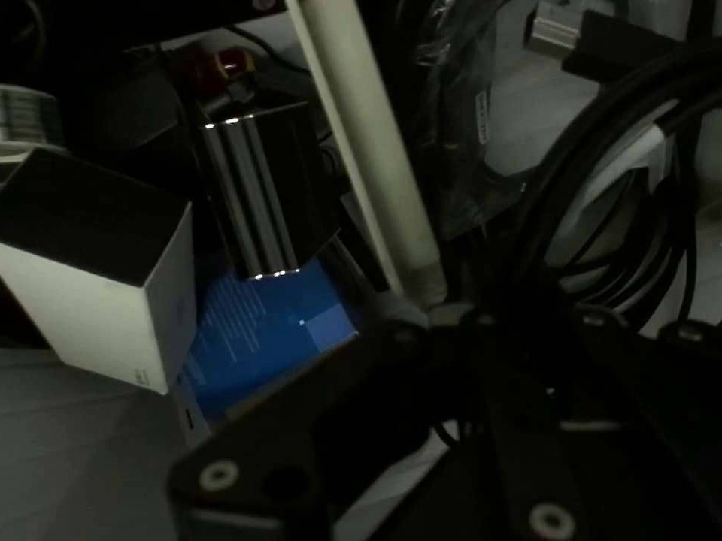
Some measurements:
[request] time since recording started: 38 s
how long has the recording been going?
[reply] 38 seconds
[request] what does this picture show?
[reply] a dim close-up of a black gripper over a clutter of boxes, black cables and other odds and ends.
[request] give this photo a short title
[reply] gripper over cluttered boxes and cables
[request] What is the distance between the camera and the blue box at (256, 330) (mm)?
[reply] 324 millimeters
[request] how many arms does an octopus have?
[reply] eight
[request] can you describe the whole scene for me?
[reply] it's a dark, messy spot with a white box with a dark top on the left, a blue box near the middle and a shiny dark metallic object above it. a long pale strip runs down from the top, and coiled black cables sit on the right. black gripper parts fill much of the bottom.
